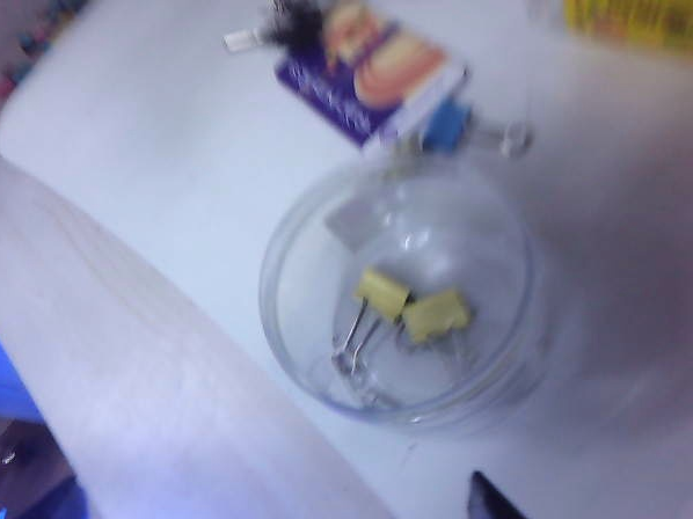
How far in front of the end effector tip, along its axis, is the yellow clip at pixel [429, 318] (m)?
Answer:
0.122m.
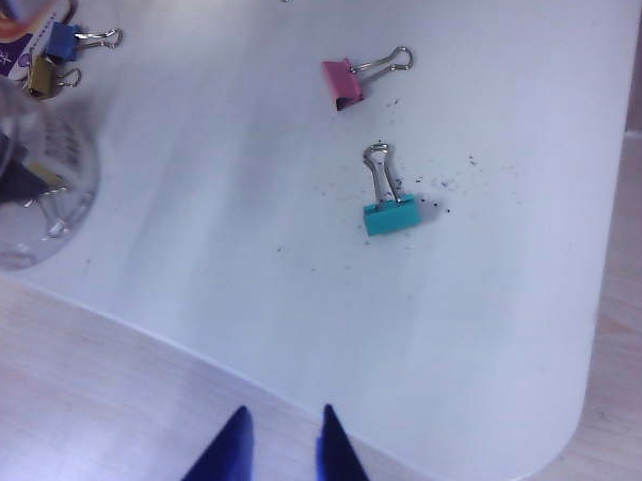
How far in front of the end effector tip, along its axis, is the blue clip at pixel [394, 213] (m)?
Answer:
0.135m.
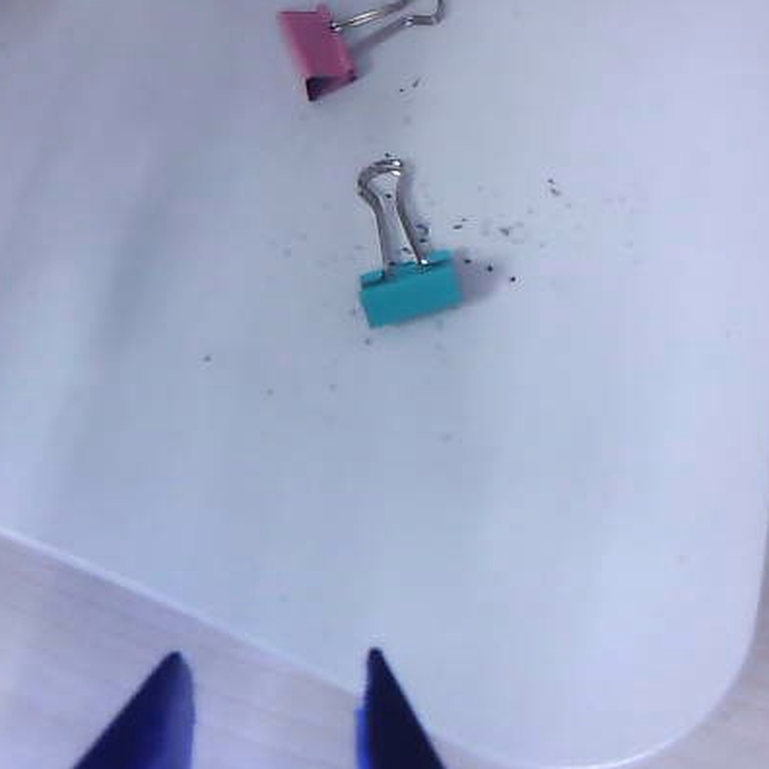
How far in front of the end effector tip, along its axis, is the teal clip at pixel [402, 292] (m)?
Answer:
0.137m.
